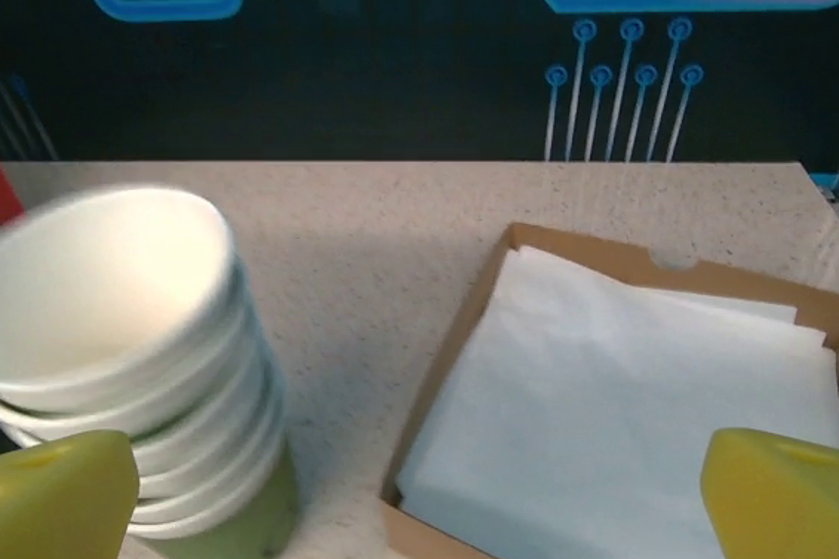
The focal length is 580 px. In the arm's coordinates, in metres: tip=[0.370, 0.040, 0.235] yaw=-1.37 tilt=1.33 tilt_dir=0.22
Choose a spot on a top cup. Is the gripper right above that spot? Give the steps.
Top cup: pixel (98, 288)
Spot straight below the gripper: below the picture
Gap right in the picture ≈ -0.120 m
Gap up in the picture ≈ 0.102 m
Picture right, in the arm's axes = (cos(yaw), sin(yaw)) = (cos(-1.37), sin(-1.37)) = (0.199, -0.980)
Picture up, in the arm's axes = (-sin(yaw), cos(yaw)) = (0.980, 0.199)
Move = gap right * picture right + gap up * picture up = -0.120 * (0.199, -0.980) + 0.102 * (0.980, 0.199) = (0.076, 0.138) m
New position = tip + move = (0.370, 0.040) + (0.076, 0.138) = (0.446, 0.178) m
Length of the move = sqrt(0.076^2 + 0.138^2) = 0.158 m
Lined up (within 0.02 m)? 0.158 >= 0.02, so no
